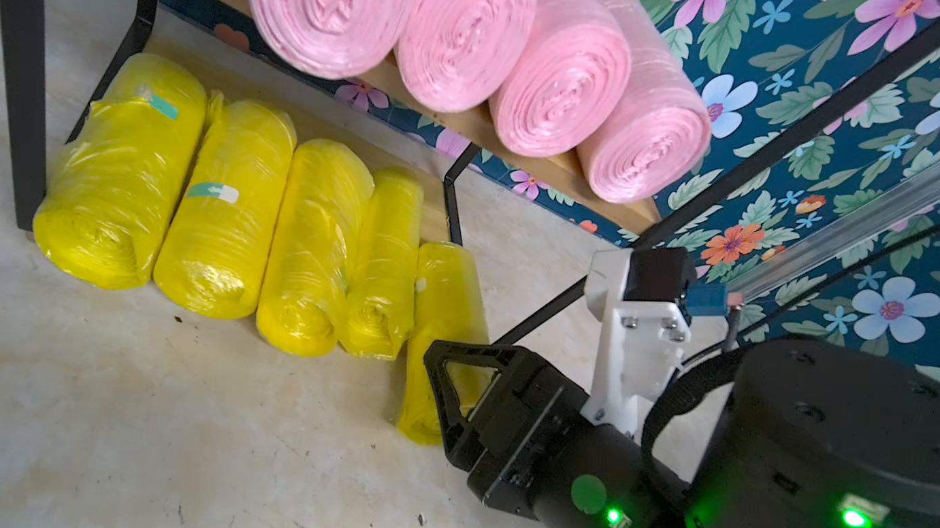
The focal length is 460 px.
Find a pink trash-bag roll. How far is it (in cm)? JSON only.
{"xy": [558, 95], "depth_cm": 16.2}
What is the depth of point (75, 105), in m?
0.295
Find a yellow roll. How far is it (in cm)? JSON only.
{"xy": [118, 174], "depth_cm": 22.2}
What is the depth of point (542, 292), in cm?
49.5
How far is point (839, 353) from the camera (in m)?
0.133
